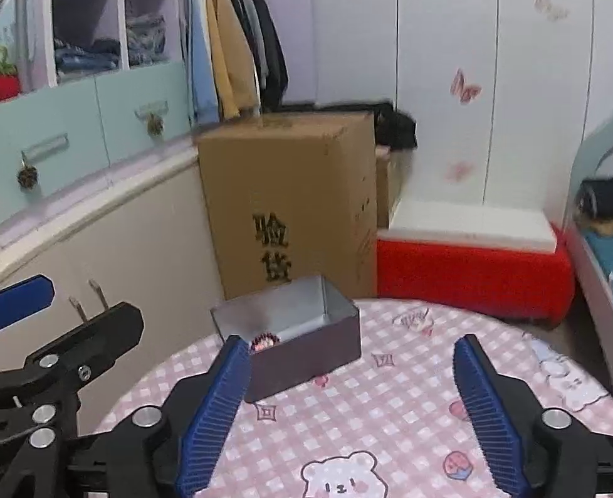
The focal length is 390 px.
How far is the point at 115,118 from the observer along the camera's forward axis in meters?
0.91

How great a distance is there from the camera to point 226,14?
3.638 ft

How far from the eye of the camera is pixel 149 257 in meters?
0.98

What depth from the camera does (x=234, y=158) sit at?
40.84 inches

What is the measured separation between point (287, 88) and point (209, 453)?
1.63 meters

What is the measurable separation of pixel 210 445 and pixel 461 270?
1.38 metres

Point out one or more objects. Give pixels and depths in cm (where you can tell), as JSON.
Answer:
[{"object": "beads", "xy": [264, 342]}, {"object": "box", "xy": [308, 357], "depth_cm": 39.5}]

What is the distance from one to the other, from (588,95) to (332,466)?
160.3 centimetres

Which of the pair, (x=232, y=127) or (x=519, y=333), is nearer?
(x=519, y=333)

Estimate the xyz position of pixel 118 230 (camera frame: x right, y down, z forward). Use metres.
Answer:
(-0.461, -0.043, 0.866)

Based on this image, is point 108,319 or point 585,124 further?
point 585,124

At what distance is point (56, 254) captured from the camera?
70.1 cm

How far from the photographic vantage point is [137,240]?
93.5cm

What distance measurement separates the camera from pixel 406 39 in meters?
1.35

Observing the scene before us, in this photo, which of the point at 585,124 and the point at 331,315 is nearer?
the point at 331,315

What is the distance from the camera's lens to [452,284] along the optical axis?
54.28 inches

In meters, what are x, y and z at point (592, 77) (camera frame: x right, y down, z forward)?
(1.112, -0.690, 1.115)

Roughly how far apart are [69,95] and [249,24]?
2.510ft
